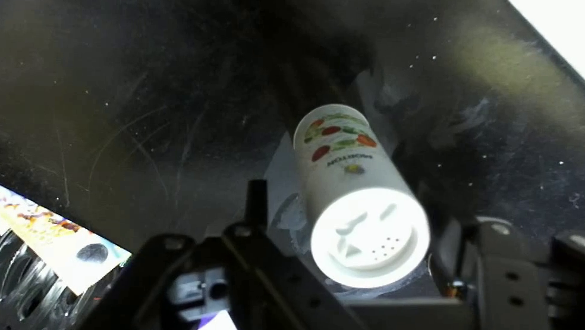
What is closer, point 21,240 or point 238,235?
point 238,235

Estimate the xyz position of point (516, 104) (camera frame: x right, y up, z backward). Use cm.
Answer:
(11.1, 3.0, -22.4)

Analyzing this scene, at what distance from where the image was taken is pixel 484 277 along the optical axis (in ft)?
0.325

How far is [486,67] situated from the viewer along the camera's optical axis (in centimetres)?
21.5

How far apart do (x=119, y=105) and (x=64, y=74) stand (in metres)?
0.029

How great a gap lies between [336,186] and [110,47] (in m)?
0.131

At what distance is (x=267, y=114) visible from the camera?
22.2cm

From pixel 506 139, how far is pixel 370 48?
87 millimetres

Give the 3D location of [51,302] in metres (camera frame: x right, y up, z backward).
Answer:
(-0.362, -0.206, -0.640)

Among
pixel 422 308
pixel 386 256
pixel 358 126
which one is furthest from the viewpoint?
pixel 358 126

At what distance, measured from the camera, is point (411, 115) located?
0.225 meters

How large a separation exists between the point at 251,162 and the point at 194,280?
0.125 metres

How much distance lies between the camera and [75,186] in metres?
0.234

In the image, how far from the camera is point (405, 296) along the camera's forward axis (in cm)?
28.0

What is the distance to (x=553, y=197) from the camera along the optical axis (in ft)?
0.808

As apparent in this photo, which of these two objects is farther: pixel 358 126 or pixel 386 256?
pixel 358 126

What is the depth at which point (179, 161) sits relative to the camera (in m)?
0.232

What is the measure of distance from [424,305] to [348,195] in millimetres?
47

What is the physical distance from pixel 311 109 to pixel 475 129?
8.4cm

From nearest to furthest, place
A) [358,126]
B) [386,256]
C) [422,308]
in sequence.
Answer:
[422,308]
[386,256]
[358,126]

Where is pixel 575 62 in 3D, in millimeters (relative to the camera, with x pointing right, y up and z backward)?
(134, 49, -216)

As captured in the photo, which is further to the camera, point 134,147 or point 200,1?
point 134,147

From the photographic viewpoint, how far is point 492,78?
0.713 feet
